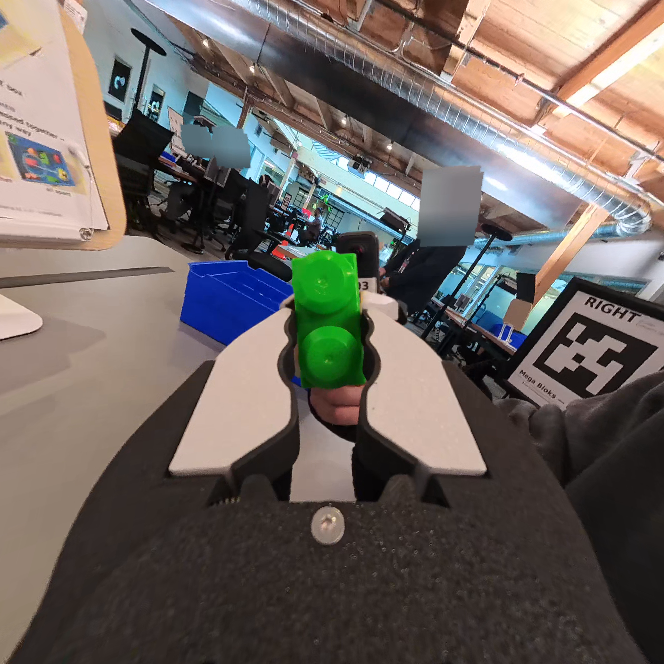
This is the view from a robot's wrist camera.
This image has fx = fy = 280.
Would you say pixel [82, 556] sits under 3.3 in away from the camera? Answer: Yes.
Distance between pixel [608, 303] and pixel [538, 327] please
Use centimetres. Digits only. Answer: 13.7
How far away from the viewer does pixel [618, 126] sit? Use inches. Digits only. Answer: 118.6
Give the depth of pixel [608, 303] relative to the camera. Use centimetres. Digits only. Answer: 58.2
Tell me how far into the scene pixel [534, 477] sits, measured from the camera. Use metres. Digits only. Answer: 0.060
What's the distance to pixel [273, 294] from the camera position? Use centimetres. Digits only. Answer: 63.9
